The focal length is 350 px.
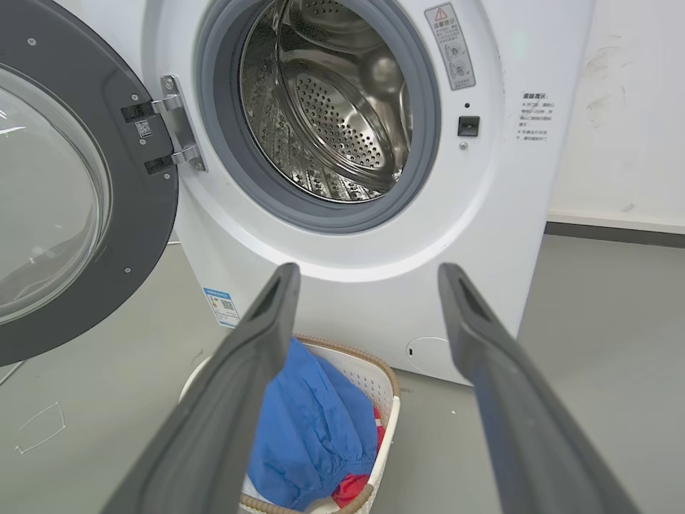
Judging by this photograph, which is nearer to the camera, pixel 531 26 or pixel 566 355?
pixel 531 26

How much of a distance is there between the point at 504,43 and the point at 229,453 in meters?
0.382

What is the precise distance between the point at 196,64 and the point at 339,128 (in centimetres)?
42.3

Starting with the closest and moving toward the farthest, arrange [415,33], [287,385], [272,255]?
[415,33]
[287,385]
[272,255]

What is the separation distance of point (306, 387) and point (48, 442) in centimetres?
54.0

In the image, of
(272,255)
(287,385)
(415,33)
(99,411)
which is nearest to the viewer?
(415,33)

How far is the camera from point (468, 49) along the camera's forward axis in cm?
34.4

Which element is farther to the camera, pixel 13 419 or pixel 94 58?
pixel 13 419

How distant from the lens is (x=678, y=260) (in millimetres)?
855

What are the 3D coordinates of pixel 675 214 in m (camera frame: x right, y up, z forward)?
(0.871, 0.111, 0.852)

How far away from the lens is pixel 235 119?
558 mm

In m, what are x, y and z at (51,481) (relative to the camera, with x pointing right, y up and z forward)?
(-0.506, -0.390, 0.616)

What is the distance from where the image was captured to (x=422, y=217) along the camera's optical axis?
1.572ft

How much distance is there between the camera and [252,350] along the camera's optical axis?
0.269ft

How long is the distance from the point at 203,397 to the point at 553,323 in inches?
33.77

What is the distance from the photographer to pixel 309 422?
531 millimetres

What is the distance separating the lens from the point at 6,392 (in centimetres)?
79.4

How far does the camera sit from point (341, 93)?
806 millimetres

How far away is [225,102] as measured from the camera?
0.530m

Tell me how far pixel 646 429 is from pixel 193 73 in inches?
35.67

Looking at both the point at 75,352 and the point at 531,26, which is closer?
the point at 531,26

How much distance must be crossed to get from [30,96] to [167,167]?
171mm

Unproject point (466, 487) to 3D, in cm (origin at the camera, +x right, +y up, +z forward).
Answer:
(18.9, -35.5, 52.8)
